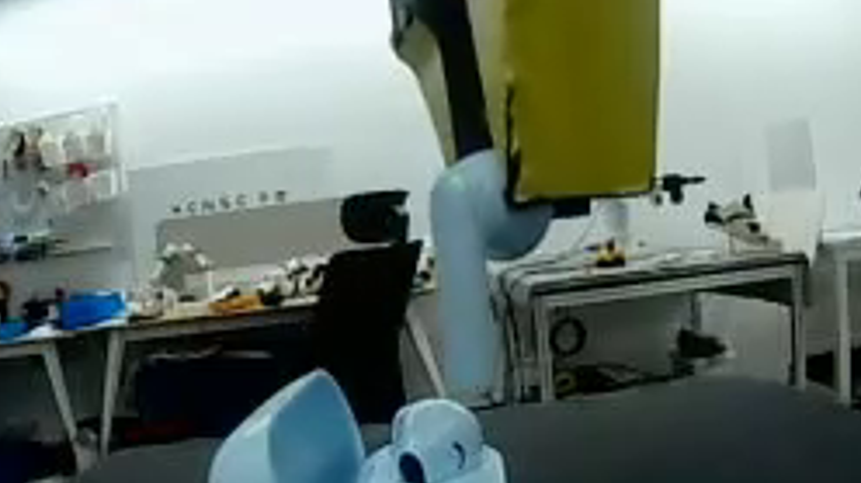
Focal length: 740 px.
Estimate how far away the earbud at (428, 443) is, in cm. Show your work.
Physical size ~ 1.4 cm
Edge pixels: (394, 443), (484, 443)
Size in the image = 484 - 394 = 90 px
Depth = focal length * physical size / size in the image = 740 * 1.4 / 90 = 11.5 cm
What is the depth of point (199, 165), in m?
3.08
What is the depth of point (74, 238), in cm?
307.0
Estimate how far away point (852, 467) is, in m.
0.43
